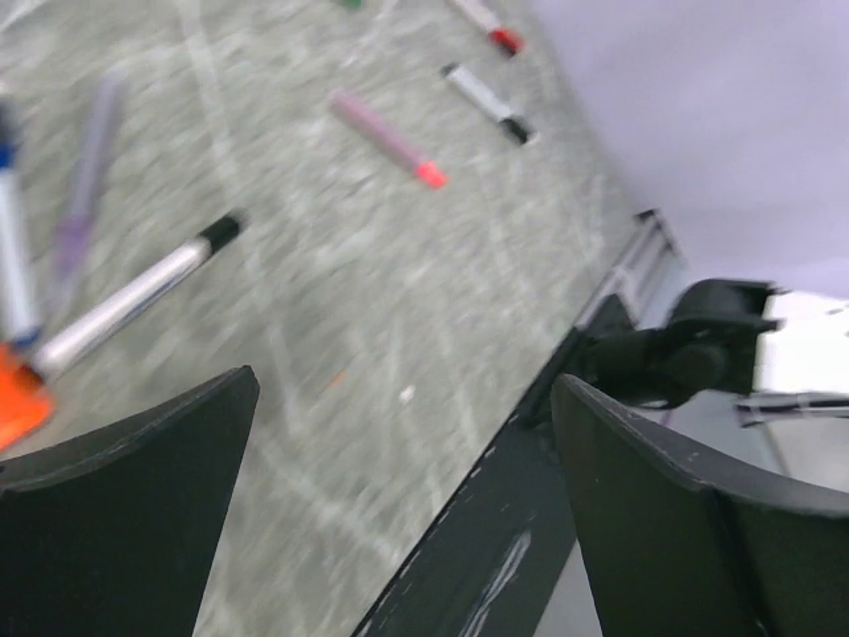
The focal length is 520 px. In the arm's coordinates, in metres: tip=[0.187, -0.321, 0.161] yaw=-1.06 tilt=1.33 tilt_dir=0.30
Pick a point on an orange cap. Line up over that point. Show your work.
Orange cap: at (24, 398)
Spot straight below the gripper: (215, 436)
Gap right in the image ≈ -0.079 m
Gap up in the image ≈ 0.004 m
Image right, in the arm's axes = (cos(yaw), sin(yaw)) = (cos(-1.06), sin(-1.06)) = (0.489, -0.872)
Image up, in the arm's axes = (-sin(yaw), cos(yaw)) = (0.872, 0.489)
Move = gap right * image right + gap up * image up = -0.079 * (0.489, -0.872) + 0.004 * (0.872, 0.489) = (-0.035, 0.071) m
Target = tip + move = (0.187, -0.321) + (-0.035, 0.071) = (0.152, -0.250) m
Length of the move = sqrt((-0.035)^2 + 0.071^2) = 0.079 m
Lined up before the move (within 0.02 m)? 0.079 >= 0.02, so no
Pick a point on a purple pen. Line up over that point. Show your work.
Purple pen: at (346, 105)
Spot straight below the gripper: (215, 436)
Gap right in the image ≈ 0.050 m
Gap up in the image ≈ 0.231 m
Image right, in the arm's axes = (cos(yaw), sin(yaw)) = (cos(-1.06), sin(-1.06)) = (0.489, -0.872)
Image up, in the arm's axes = (-sin(yaw), cos(yaw)) = (0.872, 0.489)
Move = gap right * image right + gap up * image up = 0.050 * (0.489, -0.872) + 0.231 * (0.872, 0.489) = (0.226, 0.069) m
Target = tip + move = (0.187, -0.321) + (0.226, 0.069) = (0.413, -0.252) m
Length of the move = sqrt(0.226^2 + 0.069^2) = 0.236 m
Lined up before the move (within 0.02 m)? 0.236 >= 0.02, so no
